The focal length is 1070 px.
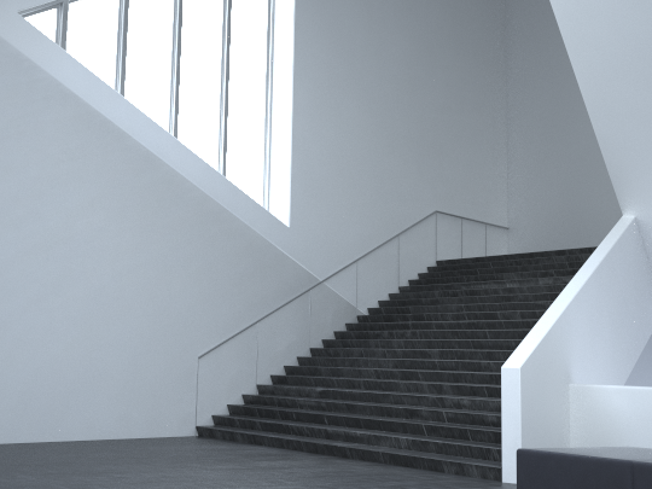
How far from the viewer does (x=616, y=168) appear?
663 inches

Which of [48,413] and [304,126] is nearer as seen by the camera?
[48,413]

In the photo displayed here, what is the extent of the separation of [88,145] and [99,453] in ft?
15.8

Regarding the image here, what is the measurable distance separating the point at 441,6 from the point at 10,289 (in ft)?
45.1

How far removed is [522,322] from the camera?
17530 millimetres

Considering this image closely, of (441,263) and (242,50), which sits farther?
(441,263)

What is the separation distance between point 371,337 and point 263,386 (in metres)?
2.40

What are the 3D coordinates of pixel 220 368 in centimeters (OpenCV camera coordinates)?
(-179, 209, 1812)

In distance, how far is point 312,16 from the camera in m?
20.7

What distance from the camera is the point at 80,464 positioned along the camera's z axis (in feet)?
40.0

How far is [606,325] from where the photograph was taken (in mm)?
15662

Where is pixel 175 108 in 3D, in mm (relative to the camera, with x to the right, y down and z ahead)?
(-2589, -2353, 18246)

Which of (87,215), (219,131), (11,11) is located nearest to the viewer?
(11,11)

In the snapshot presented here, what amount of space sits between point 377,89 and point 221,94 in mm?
4344

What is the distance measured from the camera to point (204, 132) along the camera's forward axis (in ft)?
62.3

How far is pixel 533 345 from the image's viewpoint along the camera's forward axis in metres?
12.9

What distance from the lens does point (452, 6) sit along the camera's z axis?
25.2 m

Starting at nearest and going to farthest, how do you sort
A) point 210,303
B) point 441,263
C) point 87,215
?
point 87,215
point 210,303
point 441,263

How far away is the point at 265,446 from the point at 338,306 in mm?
5348

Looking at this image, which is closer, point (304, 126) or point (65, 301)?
point (65, 301)

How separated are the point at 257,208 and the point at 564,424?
7.42 metres

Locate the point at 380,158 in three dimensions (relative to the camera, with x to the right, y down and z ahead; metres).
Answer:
(1.13, -1.79, 22.40)

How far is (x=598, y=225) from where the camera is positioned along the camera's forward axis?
80.8 ft
